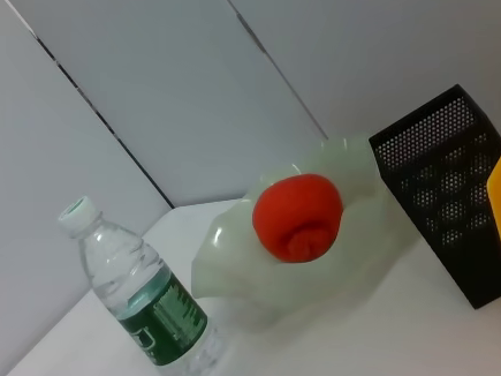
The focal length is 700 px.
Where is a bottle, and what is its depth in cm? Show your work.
Pixel: (130, 277)
Endpoints: (111, 313), (167, 267)
Size in the image = √((167 − 111)² + (313 − 267)²) = 72 px
Real size ≈ 5.9 cm
Distance from the camera = focal length × real size ÷ size in the image = 700 × 5.9 ÷ 72 = 57.4 cm
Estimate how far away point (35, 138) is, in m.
0.982
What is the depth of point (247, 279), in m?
0.654
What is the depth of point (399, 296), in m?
0.512
